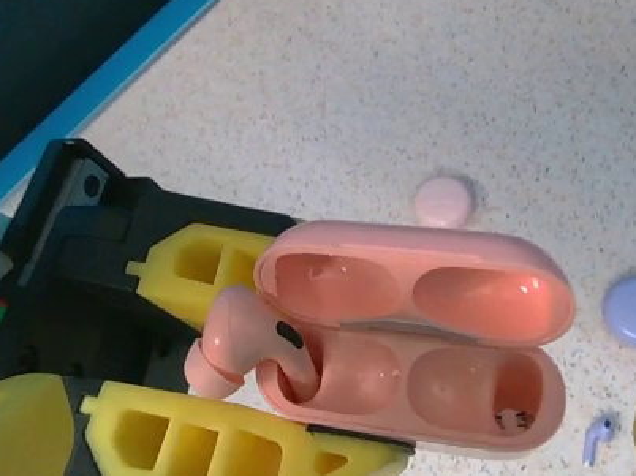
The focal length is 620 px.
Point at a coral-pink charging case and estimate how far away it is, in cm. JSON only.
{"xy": [467, 397], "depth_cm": 12.1}
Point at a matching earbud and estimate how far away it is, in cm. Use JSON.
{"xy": [238, 342], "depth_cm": 12.0}
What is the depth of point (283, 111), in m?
0.620
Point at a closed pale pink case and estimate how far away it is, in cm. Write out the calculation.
Pixel: (443, 201)
Edge pixels: (413, 201), (475, 201)
Size in the image = 475 − 413 = 62 px
Real size ≈ 5.0 cm
Depth = focal length × real size / size in the image = 620 × 5.0 / 62 = 50.0 cm
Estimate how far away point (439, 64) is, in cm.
59.5
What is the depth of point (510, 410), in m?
0.122
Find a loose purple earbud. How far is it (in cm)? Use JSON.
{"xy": [600, 434], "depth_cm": 40.1}
